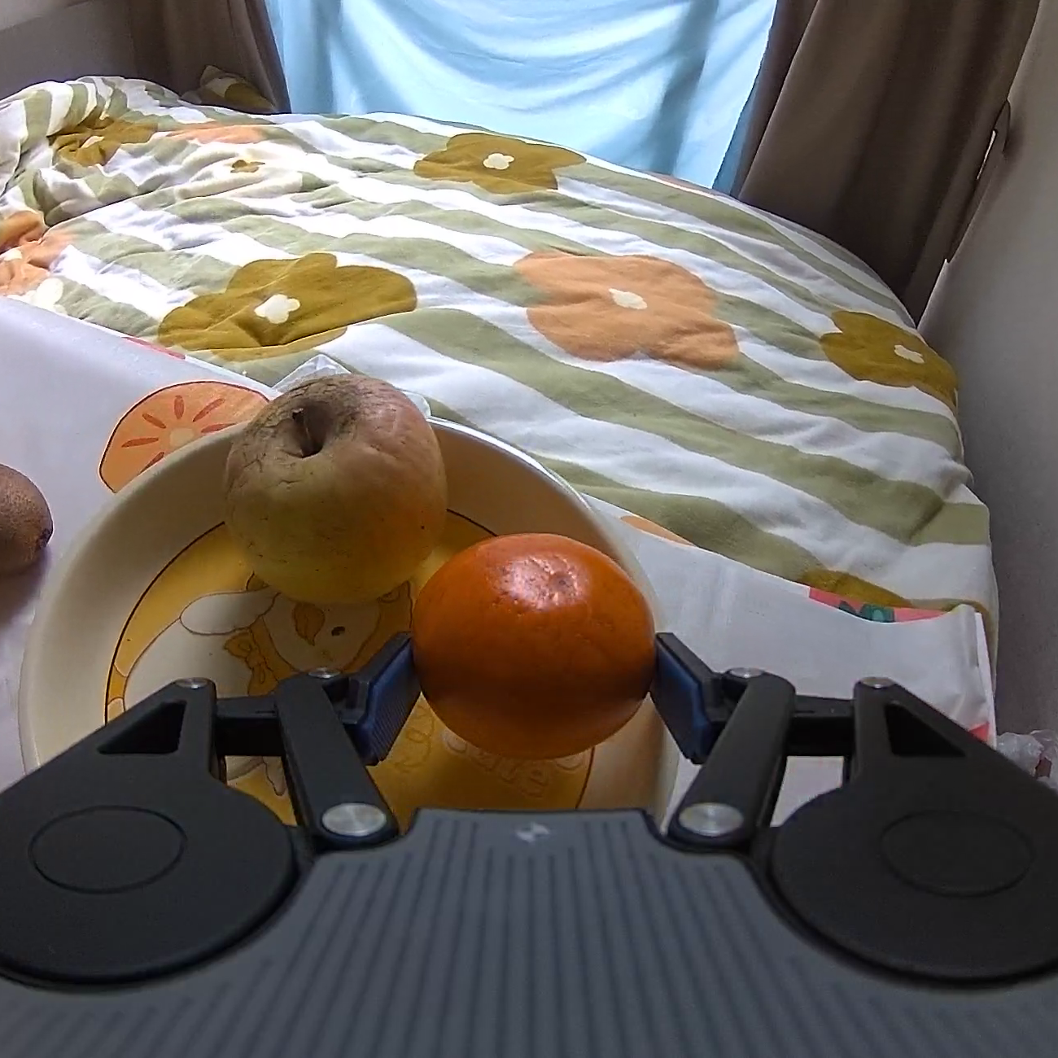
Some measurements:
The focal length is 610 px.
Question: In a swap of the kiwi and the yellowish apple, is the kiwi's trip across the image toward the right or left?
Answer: right

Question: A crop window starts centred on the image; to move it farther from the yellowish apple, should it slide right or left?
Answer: right

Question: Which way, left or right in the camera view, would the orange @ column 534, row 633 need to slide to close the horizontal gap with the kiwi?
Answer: left

